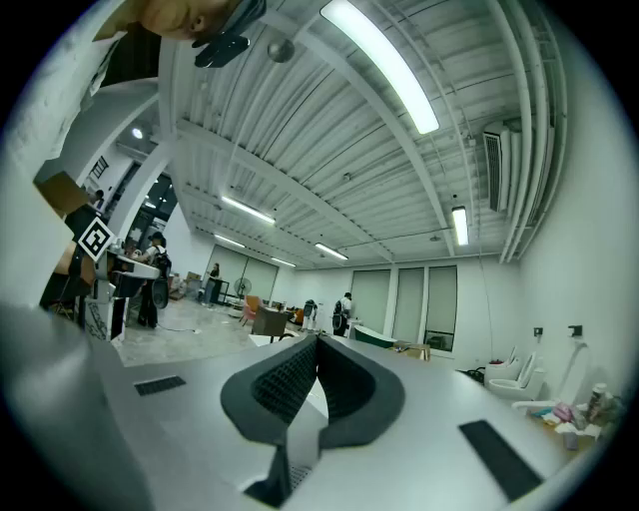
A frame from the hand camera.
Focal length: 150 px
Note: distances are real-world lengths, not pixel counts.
Prompt: What is the direct line distance between point (439, 205) and point (192, 183)? Reply in plain English.
Response: About 4.84 m, straight-line.

Prompt: Point (439, 205) and point (454, 270): which one is nearer to the camera? Reply in plain English.
Response: Should be point (439, 205).

Prompt: Quick one: depth of point (192, 183)? Reply in plain English.
Response: 2.66 m, roughly.

Prompt: point (177, 268) vs point (385, 216), which is further away
Reply in plain English.
Response: I'd go with point (177, 268).

